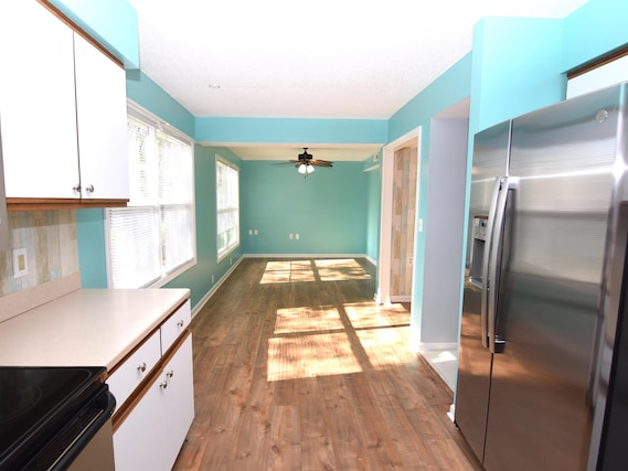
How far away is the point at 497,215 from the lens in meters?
1.52

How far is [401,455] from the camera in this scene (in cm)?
193

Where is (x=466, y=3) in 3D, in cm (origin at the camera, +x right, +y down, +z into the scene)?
(79, -121, 179)

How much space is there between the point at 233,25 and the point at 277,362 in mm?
2566

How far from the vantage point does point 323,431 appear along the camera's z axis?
6.93 feet

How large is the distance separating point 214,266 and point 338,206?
3.95m

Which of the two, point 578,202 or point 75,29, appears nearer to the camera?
point 578,202

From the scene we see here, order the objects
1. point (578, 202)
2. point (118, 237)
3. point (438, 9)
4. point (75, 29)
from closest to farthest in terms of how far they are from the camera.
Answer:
point (578, 202) < point (75, 29) < point (438, 9) < point (118, 237)

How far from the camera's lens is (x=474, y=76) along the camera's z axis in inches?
81.2

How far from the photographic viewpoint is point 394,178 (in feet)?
15.2

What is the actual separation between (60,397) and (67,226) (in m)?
1.30

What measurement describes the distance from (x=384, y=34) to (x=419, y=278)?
7.05ft

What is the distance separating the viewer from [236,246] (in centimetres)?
726

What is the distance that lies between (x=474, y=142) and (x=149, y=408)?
2087 millimetres

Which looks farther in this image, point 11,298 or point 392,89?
point 392,89

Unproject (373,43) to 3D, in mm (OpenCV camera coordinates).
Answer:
(383, -1245, 2203)

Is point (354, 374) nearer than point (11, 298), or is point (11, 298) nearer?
point (11, 298)

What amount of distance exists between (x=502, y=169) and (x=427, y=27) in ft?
3.37

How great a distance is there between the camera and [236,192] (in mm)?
7471

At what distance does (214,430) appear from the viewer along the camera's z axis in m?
2.08

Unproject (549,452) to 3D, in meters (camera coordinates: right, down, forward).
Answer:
(0.87, 0.81, 1.28)

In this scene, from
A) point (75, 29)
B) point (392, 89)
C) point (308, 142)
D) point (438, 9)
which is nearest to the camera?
point (75, 29)

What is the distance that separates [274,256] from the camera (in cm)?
831
